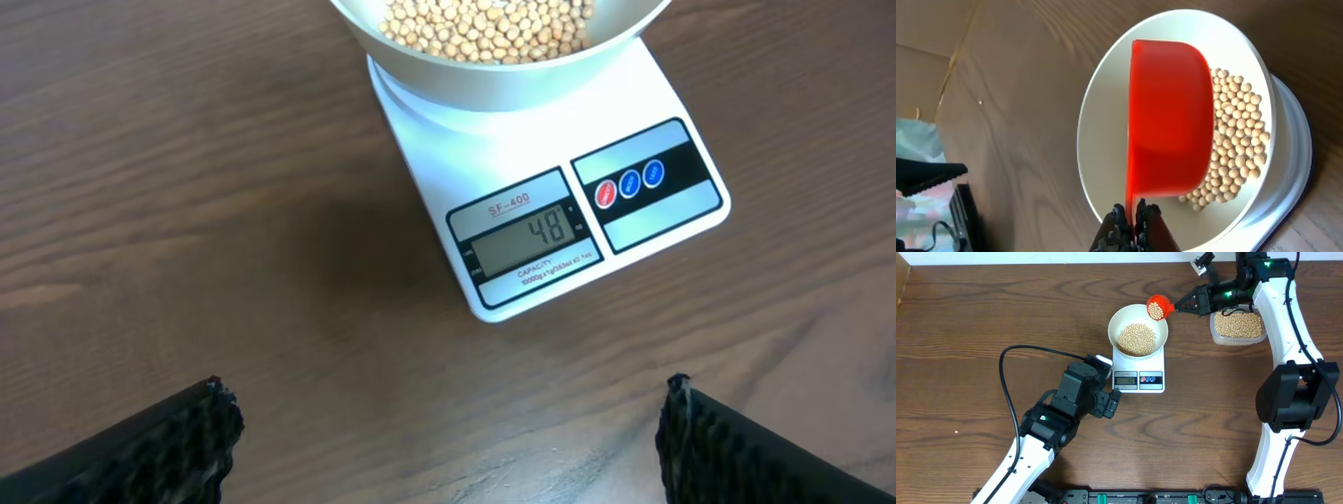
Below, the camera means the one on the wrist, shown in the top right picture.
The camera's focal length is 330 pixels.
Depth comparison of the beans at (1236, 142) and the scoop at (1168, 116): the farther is the beans.
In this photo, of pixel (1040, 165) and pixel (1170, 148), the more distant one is pixel (1040, 165).
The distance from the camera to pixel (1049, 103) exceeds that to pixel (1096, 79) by 23.5 centimetres.
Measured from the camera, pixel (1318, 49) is 25.0 centimetres away.
